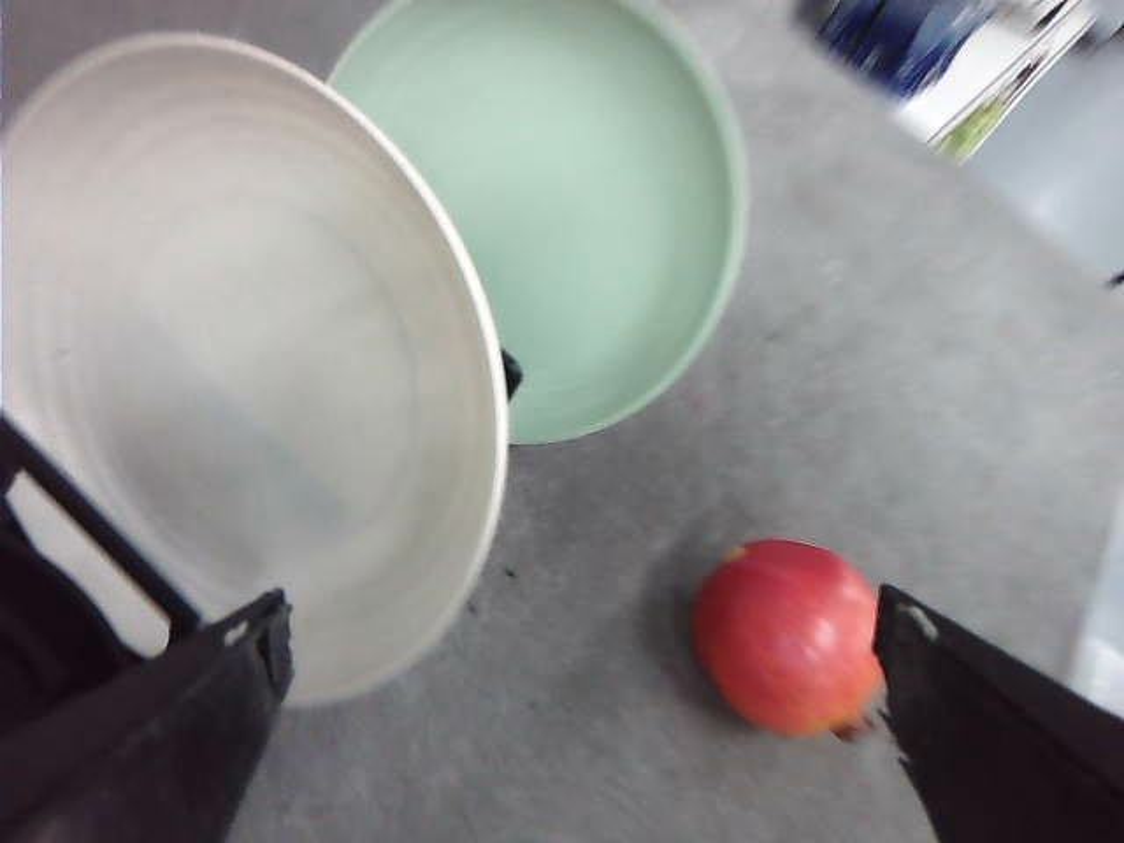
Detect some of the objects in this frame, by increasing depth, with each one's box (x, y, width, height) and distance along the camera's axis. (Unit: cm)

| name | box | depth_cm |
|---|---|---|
| red pomegranate | [692, 539, 191, 197] | 32.7 |
| light green plate | [330, 0, 416, 443] | 35.4 |

